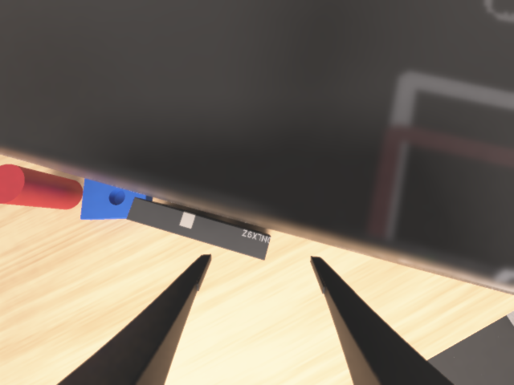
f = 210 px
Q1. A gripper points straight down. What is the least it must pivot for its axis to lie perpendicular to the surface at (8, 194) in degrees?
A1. 0

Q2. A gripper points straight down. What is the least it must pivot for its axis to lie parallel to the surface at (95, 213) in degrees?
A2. 90

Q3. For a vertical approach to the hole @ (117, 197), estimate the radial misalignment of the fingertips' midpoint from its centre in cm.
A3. 15.2

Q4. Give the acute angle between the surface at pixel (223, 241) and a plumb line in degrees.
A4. 90

